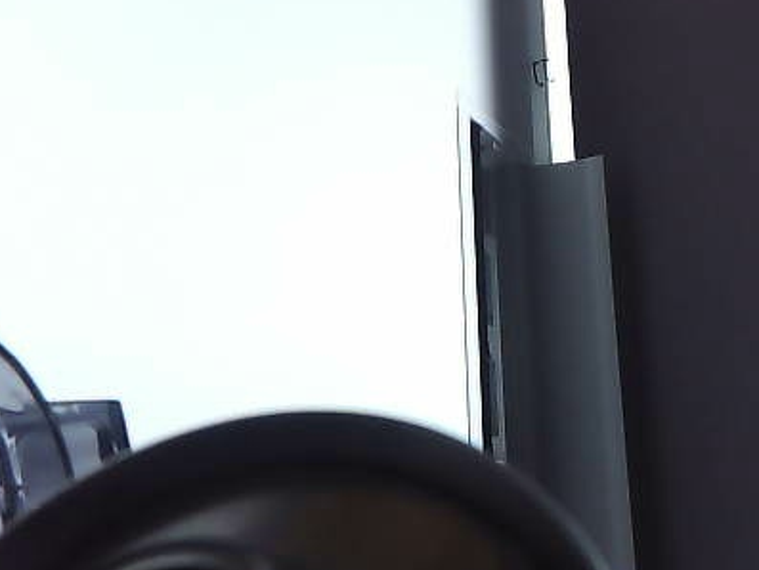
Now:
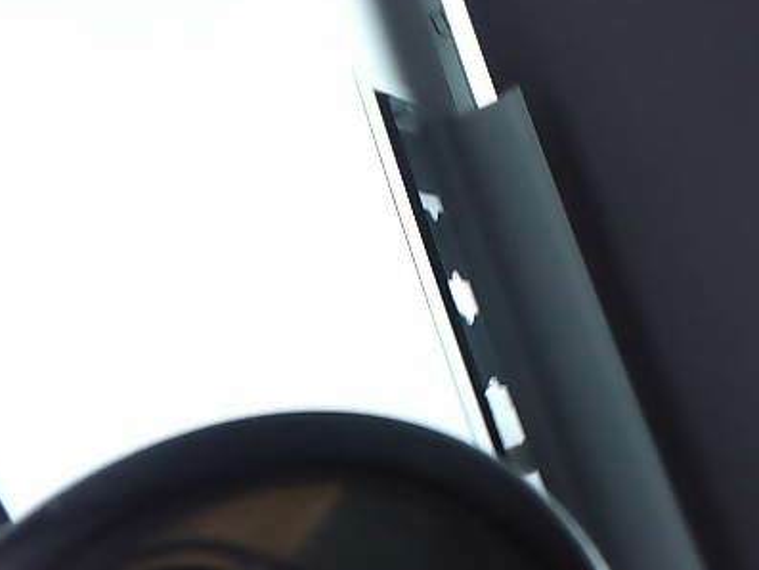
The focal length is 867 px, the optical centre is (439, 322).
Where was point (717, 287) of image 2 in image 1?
[738, 399]
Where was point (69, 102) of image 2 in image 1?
[213, 50]
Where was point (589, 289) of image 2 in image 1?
[616, 365]
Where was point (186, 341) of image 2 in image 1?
[255, 308]
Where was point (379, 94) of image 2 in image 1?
[473, 123]
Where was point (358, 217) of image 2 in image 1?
[427, 234]
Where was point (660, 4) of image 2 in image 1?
[757, 118]
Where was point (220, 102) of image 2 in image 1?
[339, 89]
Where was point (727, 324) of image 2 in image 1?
[738, 437]
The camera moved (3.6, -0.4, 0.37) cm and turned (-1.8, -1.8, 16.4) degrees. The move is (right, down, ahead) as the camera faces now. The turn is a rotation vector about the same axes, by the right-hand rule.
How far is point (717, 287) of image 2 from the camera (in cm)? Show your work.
In image 1: (738, 399)
Lens distortion: small
Without the rotation = (738, 399) rotated by (1.8, 1.8, -16.4) degrees = (774, 280)
Shift in x = 774 - 717 = 57 px
Pixels from centre = 774 - 439 = 335 px
Depth = (focal length * move right - pixels from centre * move ahead) / shift = (867 * 3.6 - 335 * 0.37) / 57 = (3121.2 - 123.95) / 57 = 2997.25 / 57 = 52.6 cm
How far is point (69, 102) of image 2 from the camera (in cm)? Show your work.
In image 1: (213, 50)
Lens distortion: small
Without the rotation = (213, 50) rotated by (1.8, 1.8, -16.4) degrees = (168, 94)
Shift in x = 168 - 69 = 99 px
Pixels from centre = 168 - 439 = -271 px
Depth = (focal length * move right - pixels from centre * move ahead) / shift = (867 * 3.6 - (-271) * 0.37) / 99 = (3121.2 - (-100.27)) / 99 = 3221.47 / 99 = 32.5 cm
